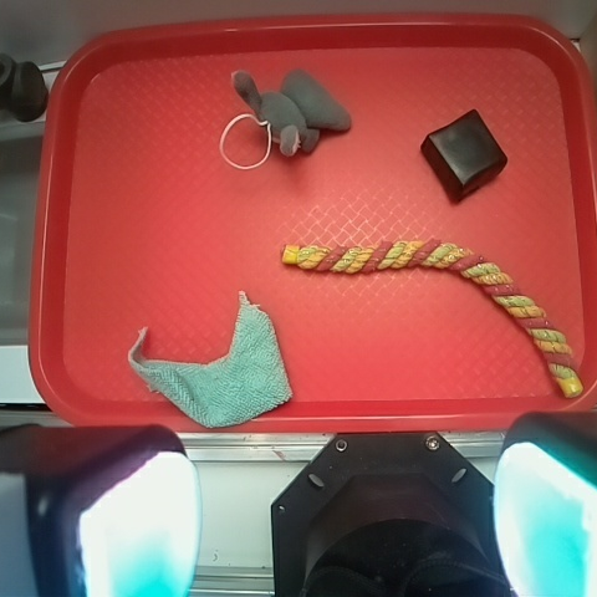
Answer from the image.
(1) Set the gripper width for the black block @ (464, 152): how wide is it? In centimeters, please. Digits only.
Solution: 4.7
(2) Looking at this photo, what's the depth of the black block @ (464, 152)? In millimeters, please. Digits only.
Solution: 292
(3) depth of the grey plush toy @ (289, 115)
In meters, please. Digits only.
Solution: 0.287
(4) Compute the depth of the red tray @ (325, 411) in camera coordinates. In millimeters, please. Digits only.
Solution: 292
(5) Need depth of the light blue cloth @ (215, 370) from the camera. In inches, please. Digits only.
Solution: 11.4
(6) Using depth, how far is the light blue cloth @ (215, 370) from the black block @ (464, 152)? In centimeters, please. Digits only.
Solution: 23.6
